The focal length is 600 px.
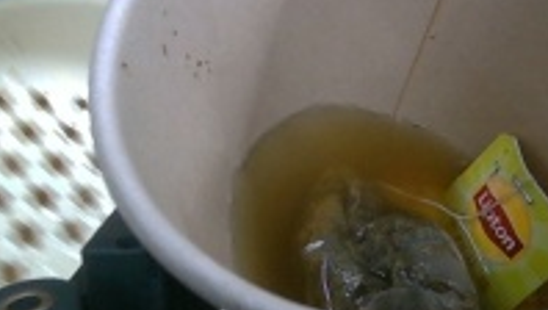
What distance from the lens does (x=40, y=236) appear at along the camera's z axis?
171mm

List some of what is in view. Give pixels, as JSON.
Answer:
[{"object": "wet tea bag", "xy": [380, 261]}, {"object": "paper cup", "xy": [435, 117]}]

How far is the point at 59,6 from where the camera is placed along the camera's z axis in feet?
0.598

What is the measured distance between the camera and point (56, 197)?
17.7 centimetres

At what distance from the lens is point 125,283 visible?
2.77 inches
